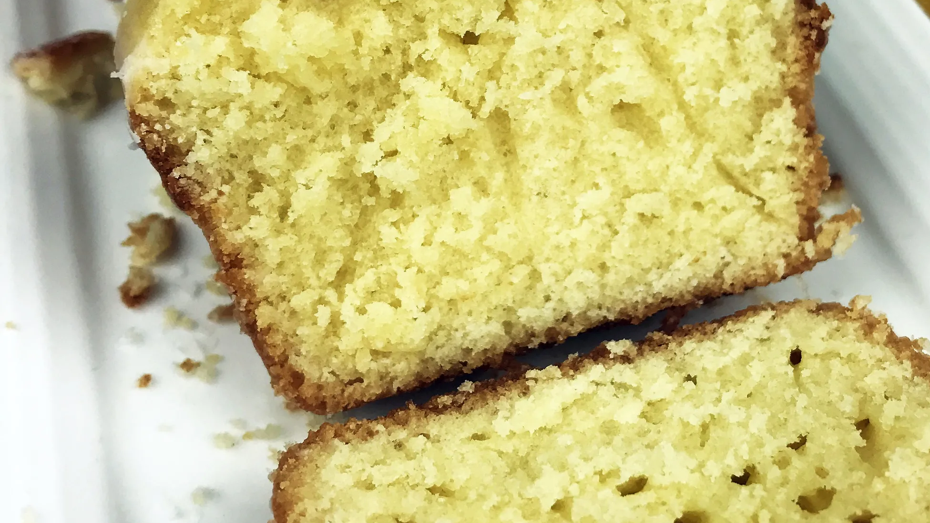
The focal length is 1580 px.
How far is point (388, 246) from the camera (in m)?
0.22
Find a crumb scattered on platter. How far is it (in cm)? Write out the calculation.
Location: (72, 72)
Endpoints: (12, 67), (115, 76)
Apparent size = √((115 − 12)² + (76 − 67)²) = 103 px
Actual size ≈ 1.6 cm
Distance = focal length × actual size / apparent size = 1580 × 1.6 / 103 = 24.5 cm
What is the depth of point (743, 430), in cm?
20.5
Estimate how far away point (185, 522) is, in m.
0.21
